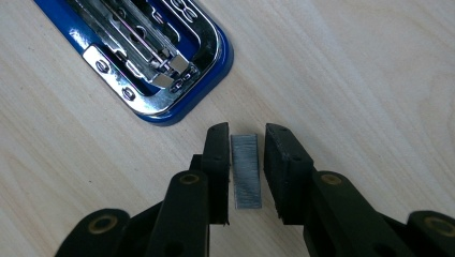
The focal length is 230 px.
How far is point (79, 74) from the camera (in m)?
0.12
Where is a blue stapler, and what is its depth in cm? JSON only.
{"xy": [150, 43], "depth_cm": 10.0}
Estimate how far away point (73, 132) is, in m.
0.12
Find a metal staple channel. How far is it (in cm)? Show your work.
Position in the image: (244, 141)
Edge pixels: (243, 135), (248, 208)
Size in pixels = sqrt((248 - 243)^2 + (208 - 135)^2) = 73 px
Real size ≈ 3.0 cm
Depth = focal length * real size / size in pixels = 230 * 3.0 / 73 = 9.5 cm
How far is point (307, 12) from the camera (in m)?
0.11
